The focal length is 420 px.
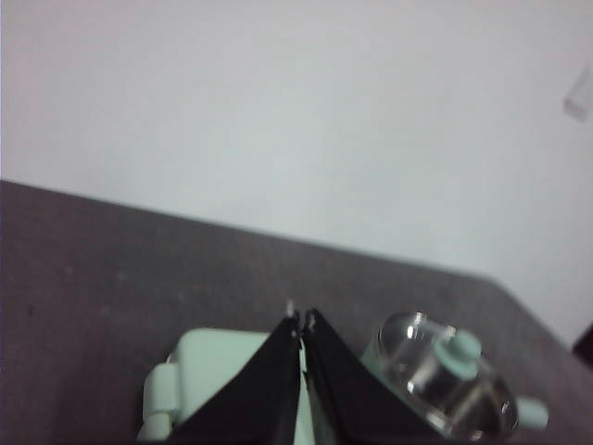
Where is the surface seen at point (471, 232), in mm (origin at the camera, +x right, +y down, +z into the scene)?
(412, 23, 1038)

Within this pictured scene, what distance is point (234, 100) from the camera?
0.682 m

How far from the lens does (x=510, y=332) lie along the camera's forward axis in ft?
3.008

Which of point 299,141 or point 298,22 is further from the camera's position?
point 299,141

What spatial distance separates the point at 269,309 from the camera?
0.641m

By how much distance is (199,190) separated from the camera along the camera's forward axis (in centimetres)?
75.1

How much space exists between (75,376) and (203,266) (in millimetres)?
266

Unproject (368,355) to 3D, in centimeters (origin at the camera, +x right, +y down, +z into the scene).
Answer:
(6.9, 14.1, 44.8)

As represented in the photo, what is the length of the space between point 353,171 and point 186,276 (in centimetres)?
38.6

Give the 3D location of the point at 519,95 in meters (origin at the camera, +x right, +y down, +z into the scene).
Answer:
(0.435, -0.256, 0.854)

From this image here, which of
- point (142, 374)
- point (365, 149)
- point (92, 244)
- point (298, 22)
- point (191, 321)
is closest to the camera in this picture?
point (142, 374)

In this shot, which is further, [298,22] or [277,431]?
[298,22]

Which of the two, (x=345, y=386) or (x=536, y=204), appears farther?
(x=536, y=204)

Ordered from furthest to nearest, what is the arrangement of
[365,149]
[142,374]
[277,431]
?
[365,149]
[142,374]
[277,431]

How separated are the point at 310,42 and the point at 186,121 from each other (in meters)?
0.235

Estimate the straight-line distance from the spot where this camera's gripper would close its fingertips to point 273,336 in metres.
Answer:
0.023

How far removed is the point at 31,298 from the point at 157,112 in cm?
32.3

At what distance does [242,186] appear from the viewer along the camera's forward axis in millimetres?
775

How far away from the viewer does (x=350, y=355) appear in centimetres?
9.3

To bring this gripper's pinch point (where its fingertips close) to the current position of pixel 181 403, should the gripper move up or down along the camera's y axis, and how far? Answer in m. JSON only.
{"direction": "down", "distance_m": 0.121}

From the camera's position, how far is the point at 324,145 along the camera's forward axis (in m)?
0.777

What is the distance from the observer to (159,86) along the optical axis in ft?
2.089

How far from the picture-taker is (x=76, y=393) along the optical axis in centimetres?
40.6

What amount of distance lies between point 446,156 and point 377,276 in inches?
11.43

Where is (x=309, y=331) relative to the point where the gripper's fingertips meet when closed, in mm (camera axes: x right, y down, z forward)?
(1, -3, -19)

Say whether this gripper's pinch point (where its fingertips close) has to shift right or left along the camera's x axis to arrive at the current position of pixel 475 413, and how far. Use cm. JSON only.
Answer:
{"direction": "right", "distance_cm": 18.9}

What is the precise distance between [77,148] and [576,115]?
3.263 feet
